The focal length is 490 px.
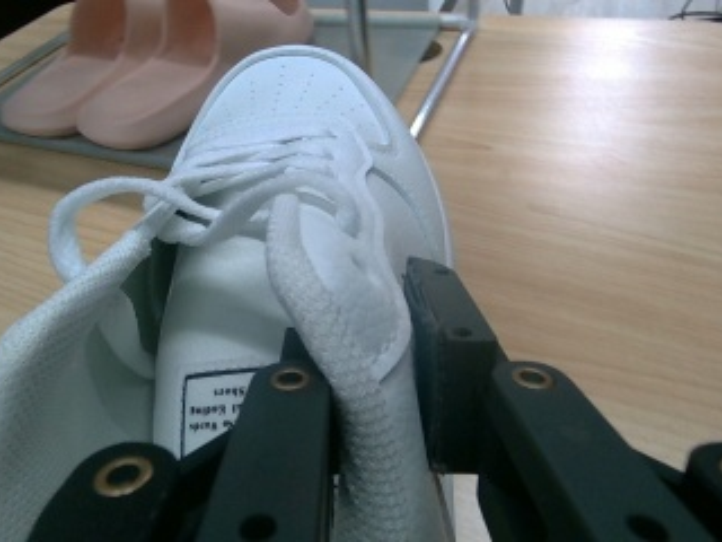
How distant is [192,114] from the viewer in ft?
1.279

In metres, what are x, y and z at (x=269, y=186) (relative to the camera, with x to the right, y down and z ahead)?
(-0.023, -0.021, 0.123)

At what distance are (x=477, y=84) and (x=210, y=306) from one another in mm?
349

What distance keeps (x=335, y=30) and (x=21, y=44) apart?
41.0 centimetres

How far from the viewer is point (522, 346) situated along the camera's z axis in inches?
9.52

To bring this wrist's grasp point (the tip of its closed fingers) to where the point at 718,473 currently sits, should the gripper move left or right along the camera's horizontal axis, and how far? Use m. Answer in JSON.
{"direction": "right", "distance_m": 0.037}

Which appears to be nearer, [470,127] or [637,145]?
[637,145]

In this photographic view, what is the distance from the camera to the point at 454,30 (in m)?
0.463

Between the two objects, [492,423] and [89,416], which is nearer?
[492,423]

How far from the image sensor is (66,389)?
0.089 meters

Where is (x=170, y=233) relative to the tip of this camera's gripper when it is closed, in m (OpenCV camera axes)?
(-0.053, -0.018, 0.012)

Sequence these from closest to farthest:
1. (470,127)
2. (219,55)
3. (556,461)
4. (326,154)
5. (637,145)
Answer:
(556,461) → (326,154) → (637,145) → (470,127) → (219,55)

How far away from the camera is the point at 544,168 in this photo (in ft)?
1.070

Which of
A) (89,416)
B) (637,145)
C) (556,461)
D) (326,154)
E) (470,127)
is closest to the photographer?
(556,461)

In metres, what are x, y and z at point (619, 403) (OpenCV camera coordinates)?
(0.113, 0.058, 0.219)

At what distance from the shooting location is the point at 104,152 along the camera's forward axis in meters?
0.385

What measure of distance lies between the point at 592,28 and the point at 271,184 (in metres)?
0.432

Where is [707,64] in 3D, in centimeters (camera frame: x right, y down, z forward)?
(26.3, -15.7, 38.3)

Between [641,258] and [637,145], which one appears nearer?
[641,258]

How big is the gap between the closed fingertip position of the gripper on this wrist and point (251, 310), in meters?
0.030

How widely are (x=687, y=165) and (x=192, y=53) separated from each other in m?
0.388

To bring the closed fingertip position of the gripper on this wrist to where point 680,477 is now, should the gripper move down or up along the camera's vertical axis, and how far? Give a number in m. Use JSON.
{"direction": "down", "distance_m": 0.017}

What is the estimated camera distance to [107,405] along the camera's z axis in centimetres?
10.5

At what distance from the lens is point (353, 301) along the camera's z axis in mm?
87

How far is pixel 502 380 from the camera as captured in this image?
73 millimetres

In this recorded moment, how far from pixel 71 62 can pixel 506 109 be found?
15.65 inches

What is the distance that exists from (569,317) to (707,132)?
0.619 feet
